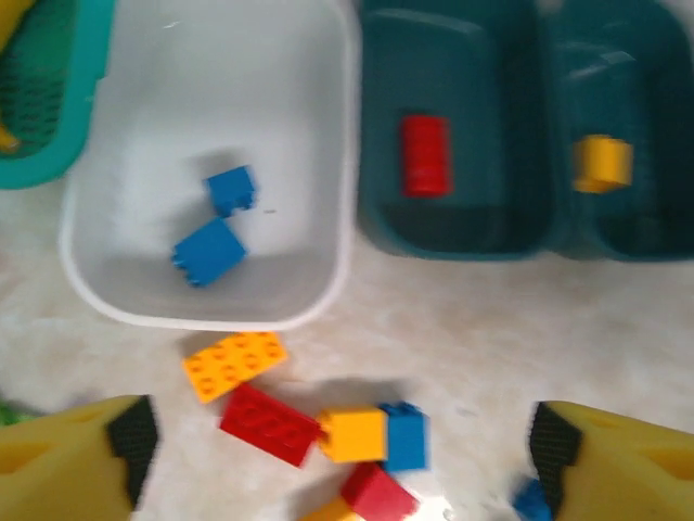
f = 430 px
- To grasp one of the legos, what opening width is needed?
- about 33 mm
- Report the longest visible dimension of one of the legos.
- about 63 mm
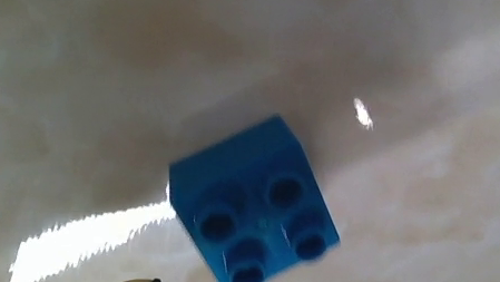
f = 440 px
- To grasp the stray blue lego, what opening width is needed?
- about 30 mm
